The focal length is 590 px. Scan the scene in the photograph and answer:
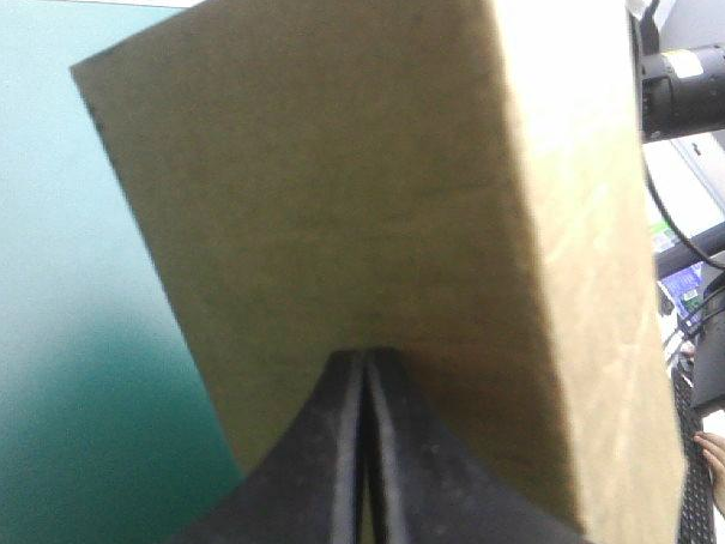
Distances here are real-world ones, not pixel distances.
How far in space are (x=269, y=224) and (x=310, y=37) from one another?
41 millimetres

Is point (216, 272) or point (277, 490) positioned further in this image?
point (216, 272)

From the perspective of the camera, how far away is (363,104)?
0.10m

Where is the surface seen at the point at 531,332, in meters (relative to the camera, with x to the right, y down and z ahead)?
(0.028, 0.010, 0.099)

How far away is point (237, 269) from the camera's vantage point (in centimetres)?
13.7

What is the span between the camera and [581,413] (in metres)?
0.11

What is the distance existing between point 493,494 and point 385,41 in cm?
6.5

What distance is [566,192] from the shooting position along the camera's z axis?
0.11m

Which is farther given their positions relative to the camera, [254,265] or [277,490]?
[254,265]

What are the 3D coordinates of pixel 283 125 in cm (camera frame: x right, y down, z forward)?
(-1.5, -2.7, 10.9)

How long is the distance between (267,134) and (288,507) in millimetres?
69

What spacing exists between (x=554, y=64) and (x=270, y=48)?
0.05 metres

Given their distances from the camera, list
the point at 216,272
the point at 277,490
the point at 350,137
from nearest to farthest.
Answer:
the point at 277,490 → the point at 350,137 → the point at 216,272

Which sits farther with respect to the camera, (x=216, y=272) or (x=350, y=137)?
(x=216, y=272)

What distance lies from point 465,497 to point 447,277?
4.2cm

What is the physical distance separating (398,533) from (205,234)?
0.09 meters

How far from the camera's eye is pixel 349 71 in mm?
96

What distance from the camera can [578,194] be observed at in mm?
114

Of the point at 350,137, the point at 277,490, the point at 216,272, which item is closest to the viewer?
the point at 277,490

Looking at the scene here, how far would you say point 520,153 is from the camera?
0.09 metres

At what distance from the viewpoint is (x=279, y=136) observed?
0.363 ft

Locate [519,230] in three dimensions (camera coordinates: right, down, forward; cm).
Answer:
(2.5, -0.7, 9.3)

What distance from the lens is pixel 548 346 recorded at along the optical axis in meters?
0.10
